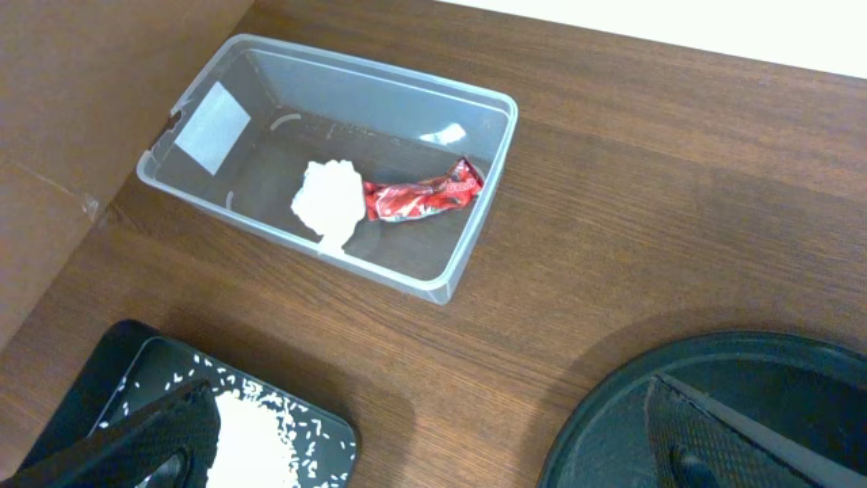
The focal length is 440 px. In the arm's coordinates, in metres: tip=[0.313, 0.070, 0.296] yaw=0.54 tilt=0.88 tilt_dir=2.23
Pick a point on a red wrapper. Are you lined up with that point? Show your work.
Red wrapper: pixel (398, 202)
Going straight down, the gripper lands at: (481, 428)
Gap right in the image ≈ -0.073 m
Gap up in the image ≈ 0.205 m
Image right, in the arm's axes = (cos(yaw), sin(yaw)) = (cos(0.54), sin(0.54)) = (0.858, 0.514)
Image up, in the arm's axes = (-sin(yaw), cos(yaw)) = (-0.514, 0.858)
Move = gap right × image right + gap up × image up = -0.073 × (0.858, 0.514) + 0.205 × (-0.514, 0.858) = (-0.168, 0.138) m
Goal = tip + move = (0.313, 0.070) + (-0.168, 0.138) = (0.145, 0.208) m
Length of the move = √((-0.168)² + 0.138²) = 0.217 m
Lined up (within 0.02 m)? 0.217 ≥ 0.02, so no
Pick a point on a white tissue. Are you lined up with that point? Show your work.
White tissue: pixel (329, 209)
Going straight down, the gripper lands at: (481, 428)
Gap right in the image ≈ -0.145 m
Gap up in the image ≈ 0.202 m
Image right, in the arm's axes = (cos(yaw), sin(yaw)) = (cos(0.54), sin(0.54)) = (0.858, 0.514)
Image up, in the arm's axes = (-sin(yaw), cos(yaw)) = (-0.514, 0.858)
Move = gap right × image right + gap up × image up = -0.145 × (0.858, 0.514) + 0.202 × (-0.514, 0.858) = (-0.228, 0.099) m
Goal = tip + move = (0.313, 0.070) + (-0.228, 0.099) = (0.085, 0.169) m
Length of the move = √((-0.228)² + 0.099²) = 0.249 m
Lined up (within 0.02 m)? 0.249 ≥ 0.02, so no
